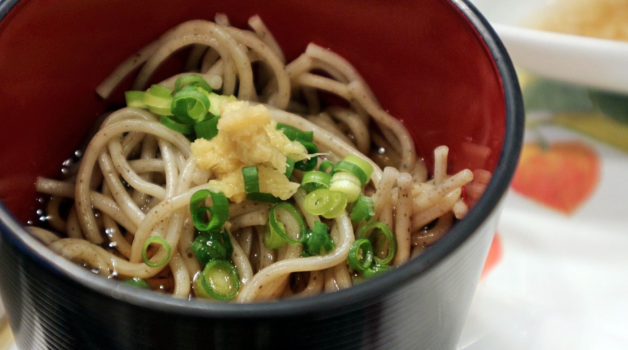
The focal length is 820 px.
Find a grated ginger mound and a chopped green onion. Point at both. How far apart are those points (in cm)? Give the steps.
Grated ginger mound: at (248, 150), depth ≈ 13.1 cm
Chopped green onion: at (325, 202), depth ≈ 13.7 cm
Gap in the image plane ≈ 1.5 cm
Depth gap = 13.7 - 13.1 = 0.6 cm
Straight-line distance = √(gap in the image plane² + depth gap²) = √(1.5² + 0.6²) = 1.6 cm
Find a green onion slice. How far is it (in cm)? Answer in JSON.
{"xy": [380, 241], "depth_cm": 14.1}
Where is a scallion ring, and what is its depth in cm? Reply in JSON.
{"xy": [287, 217], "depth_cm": 13.9}
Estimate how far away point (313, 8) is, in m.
0.158
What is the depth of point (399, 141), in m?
0.159
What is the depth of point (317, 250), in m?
0.134
